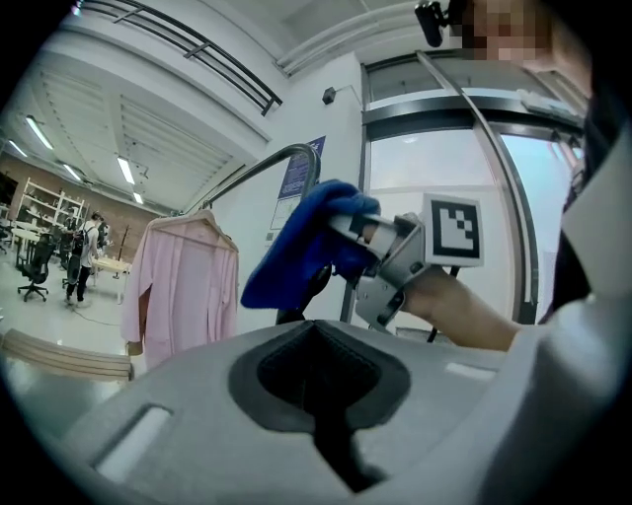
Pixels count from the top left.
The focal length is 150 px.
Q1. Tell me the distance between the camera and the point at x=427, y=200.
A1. Around 11.3 cm.

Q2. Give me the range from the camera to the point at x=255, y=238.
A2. 101.3 cm from the camera.

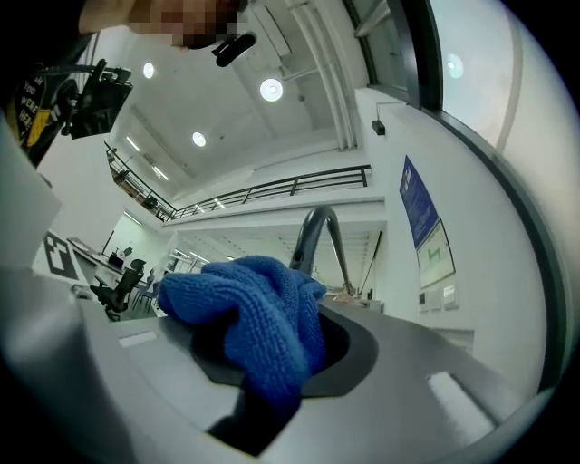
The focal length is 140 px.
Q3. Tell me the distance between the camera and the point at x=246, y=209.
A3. Around 245.3 cm.

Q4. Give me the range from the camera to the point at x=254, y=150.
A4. 434.4 cm from the camera.

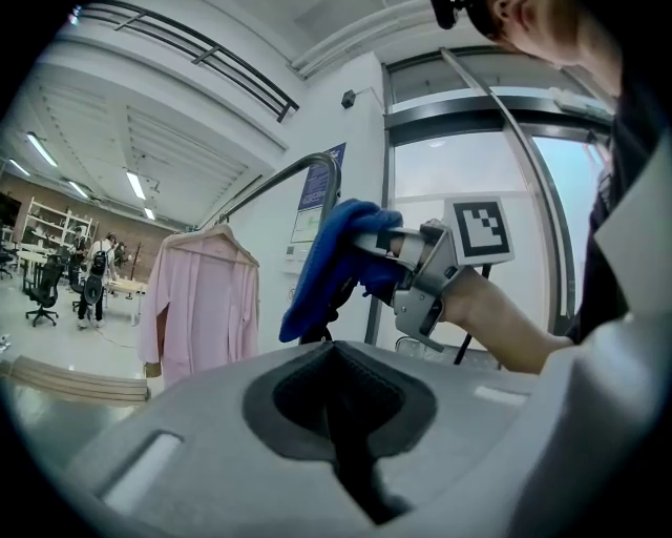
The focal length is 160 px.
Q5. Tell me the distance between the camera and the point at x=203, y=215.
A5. Around 334.3 cm.

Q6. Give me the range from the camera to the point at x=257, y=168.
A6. 142.1 cm from the camera.

